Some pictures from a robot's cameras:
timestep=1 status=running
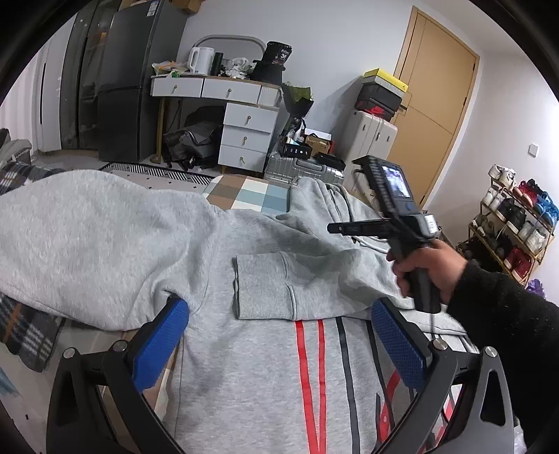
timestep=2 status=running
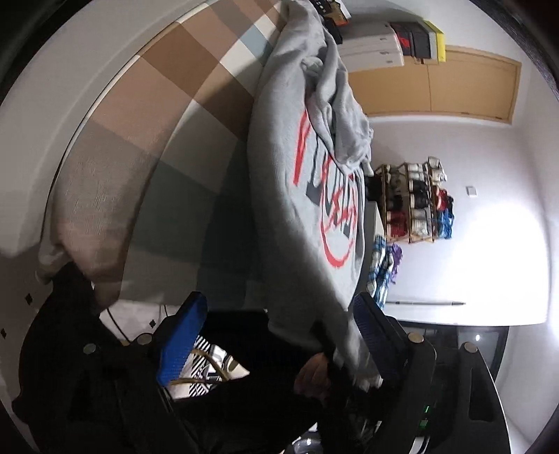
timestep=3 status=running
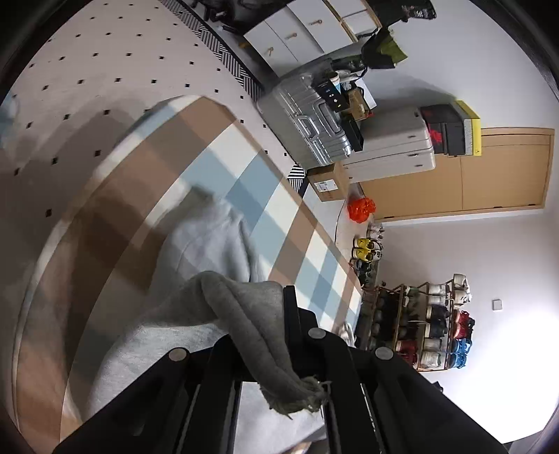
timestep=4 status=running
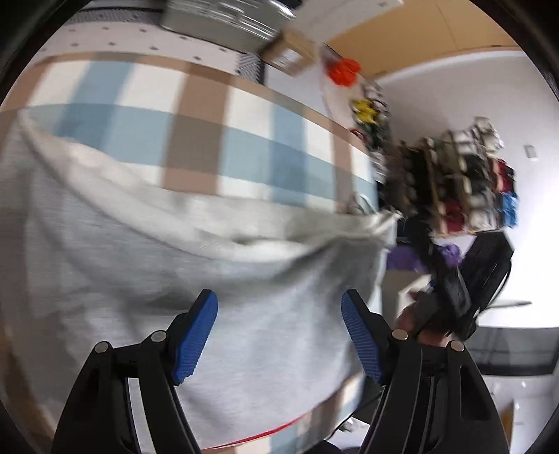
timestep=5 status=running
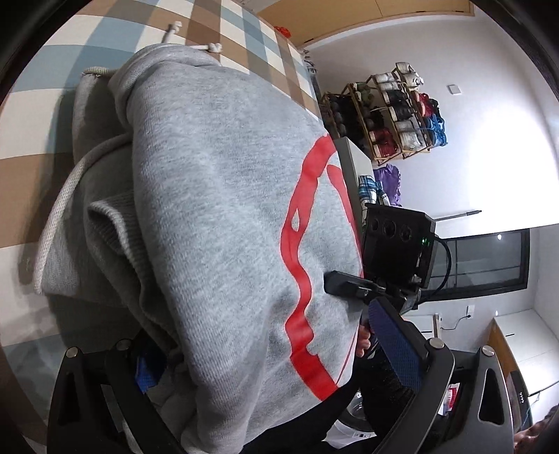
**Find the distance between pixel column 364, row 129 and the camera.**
111.0 cm.

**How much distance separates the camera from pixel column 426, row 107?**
85.5 cm.

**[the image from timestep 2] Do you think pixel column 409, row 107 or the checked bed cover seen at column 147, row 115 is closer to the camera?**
The checked bed cover seen at column 147, row 115.

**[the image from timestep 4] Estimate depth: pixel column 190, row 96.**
13.8 cm.

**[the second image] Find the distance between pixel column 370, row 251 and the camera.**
57.5 cm.

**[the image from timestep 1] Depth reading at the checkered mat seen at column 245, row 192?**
50.1 cm.

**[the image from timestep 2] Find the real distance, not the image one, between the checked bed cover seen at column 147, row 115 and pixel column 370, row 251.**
59.4 cm.

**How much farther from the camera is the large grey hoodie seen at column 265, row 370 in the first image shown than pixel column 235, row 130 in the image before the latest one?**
4.1 cm.

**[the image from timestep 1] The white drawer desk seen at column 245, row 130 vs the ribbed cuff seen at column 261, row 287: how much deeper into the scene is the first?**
96.6 cm.

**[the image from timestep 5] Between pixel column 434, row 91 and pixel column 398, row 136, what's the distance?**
51.5 cm.

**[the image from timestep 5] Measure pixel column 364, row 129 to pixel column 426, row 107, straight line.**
43.2 cm.

